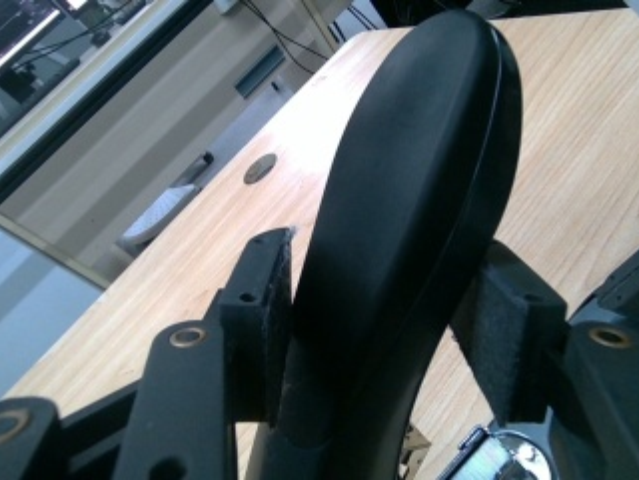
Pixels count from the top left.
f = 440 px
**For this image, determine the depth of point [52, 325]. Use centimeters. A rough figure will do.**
138

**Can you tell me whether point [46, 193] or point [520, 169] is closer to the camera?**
point [520, 169]

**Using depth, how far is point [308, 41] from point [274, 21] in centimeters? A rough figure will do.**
14

